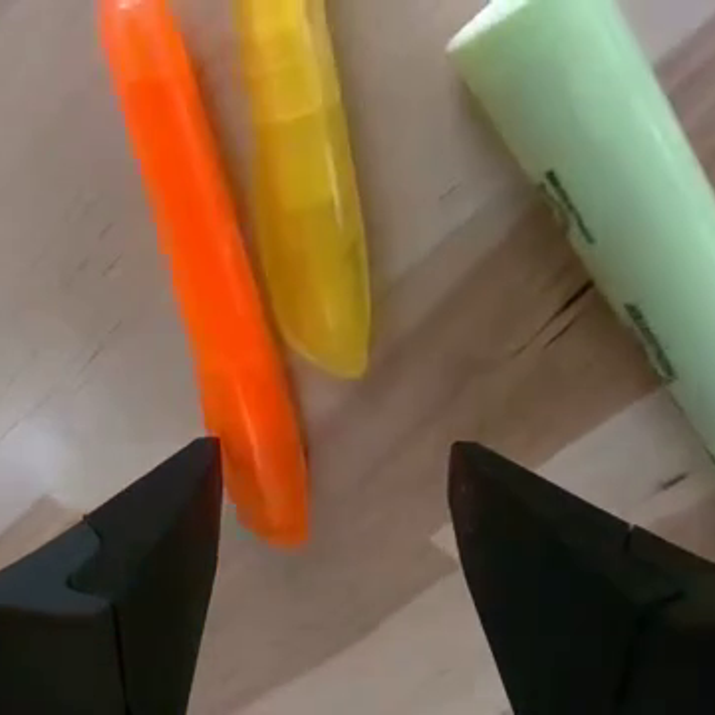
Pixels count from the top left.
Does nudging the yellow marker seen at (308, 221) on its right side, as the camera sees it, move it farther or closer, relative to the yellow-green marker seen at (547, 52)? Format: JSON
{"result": "farther"}

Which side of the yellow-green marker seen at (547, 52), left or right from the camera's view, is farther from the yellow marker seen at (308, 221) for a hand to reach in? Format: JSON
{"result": "right"}

